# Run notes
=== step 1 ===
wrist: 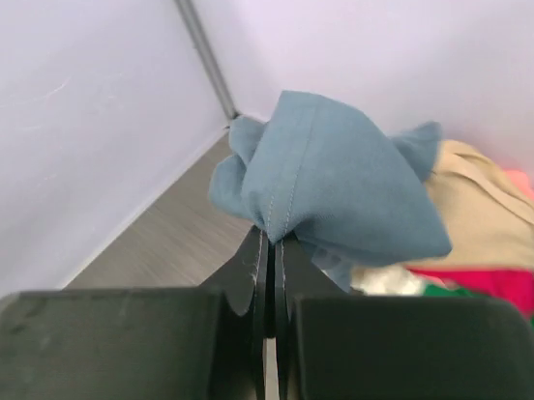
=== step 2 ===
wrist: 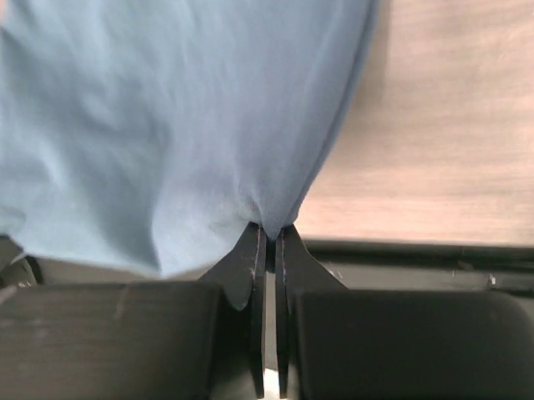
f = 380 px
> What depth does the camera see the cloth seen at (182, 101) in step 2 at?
24.7 centimetres.
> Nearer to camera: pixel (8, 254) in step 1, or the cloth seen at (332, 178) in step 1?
The cloth seen at (332, 178) in step 1.
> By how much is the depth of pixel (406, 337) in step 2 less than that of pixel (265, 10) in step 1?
62.1 centimetres.
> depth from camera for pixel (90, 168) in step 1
77.3 centimetres.
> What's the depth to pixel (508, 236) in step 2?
21.0 centimetres.
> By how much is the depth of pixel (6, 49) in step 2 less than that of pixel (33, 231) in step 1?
46.4 centimetres.
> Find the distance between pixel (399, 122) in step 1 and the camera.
63.5 centimetres.
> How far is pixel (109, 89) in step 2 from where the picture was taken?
26.5 centimetres.
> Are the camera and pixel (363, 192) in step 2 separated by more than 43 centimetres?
No.
